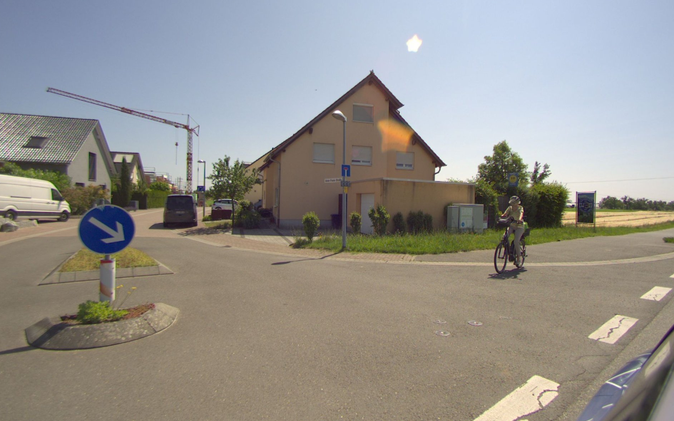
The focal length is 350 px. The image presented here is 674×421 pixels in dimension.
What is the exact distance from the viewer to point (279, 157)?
74.3ft

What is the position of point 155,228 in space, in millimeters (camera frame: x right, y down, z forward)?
(-10711, 1021, 20728)

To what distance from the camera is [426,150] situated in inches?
1020

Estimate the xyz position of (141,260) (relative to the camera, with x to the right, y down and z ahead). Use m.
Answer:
(-4.63, 1.12, 8.33)

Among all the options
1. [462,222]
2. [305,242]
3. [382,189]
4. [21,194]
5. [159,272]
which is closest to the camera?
[159,272]

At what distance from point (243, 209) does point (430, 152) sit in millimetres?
13772

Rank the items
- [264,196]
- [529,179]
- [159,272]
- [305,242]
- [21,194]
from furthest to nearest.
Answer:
[264,196], [529,179], [21,194], [305,242], [159,272]

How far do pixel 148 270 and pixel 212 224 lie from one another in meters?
16.1

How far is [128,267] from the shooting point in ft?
25.0

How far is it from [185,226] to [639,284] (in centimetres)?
2153

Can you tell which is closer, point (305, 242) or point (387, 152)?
point (305, 242)

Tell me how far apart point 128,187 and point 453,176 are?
35.2 m

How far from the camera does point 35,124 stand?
31.7m

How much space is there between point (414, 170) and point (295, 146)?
9099 millimetres

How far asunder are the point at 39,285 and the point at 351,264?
22.1 ft

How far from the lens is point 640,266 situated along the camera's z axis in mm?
9307

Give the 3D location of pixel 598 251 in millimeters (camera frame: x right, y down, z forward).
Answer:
(8684, 1317, 11889)

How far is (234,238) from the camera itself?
56.2 feet

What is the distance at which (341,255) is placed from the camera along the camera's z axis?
38.3 feet

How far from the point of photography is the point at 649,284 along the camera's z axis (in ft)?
23.4

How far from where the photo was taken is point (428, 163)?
26.0 meters

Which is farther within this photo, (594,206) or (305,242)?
(594,206)

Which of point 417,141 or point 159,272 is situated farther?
point 417,141
